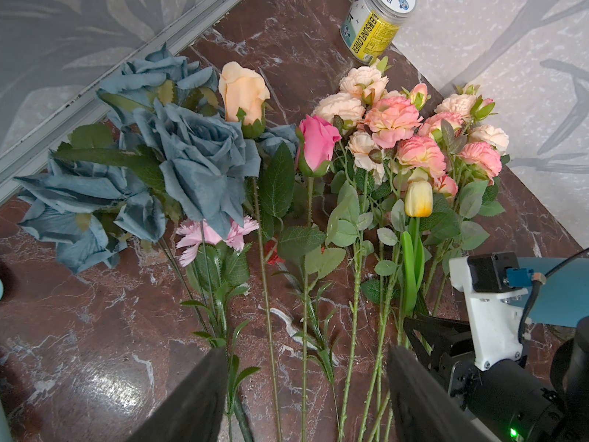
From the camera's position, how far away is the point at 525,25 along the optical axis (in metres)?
0.34

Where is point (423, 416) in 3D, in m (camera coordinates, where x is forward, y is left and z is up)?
(0.065, -0.035, -0.049)

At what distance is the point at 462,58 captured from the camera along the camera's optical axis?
0.42 meters

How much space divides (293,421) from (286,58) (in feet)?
1.49

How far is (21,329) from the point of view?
0.24m

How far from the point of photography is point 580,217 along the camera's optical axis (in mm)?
495

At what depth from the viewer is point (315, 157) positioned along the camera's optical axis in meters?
0.26

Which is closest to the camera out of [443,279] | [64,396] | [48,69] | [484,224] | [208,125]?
[208,125]

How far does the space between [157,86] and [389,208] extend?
28.7cm

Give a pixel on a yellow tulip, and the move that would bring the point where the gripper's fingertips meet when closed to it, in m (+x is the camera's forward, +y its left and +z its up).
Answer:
(418, 198), offset (0.202, -0.148, 0.076)

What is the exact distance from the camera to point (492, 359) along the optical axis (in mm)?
204

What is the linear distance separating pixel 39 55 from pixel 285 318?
14.51 inches

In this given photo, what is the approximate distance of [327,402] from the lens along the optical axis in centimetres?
30.5

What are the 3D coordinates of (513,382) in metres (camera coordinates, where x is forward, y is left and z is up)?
(0.189, -0.175, -0.121)

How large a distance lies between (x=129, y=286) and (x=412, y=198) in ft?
1.09

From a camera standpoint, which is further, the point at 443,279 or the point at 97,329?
the point at 443,279

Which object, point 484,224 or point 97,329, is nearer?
point 97,329

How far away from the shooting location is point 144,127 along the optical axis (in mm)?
166
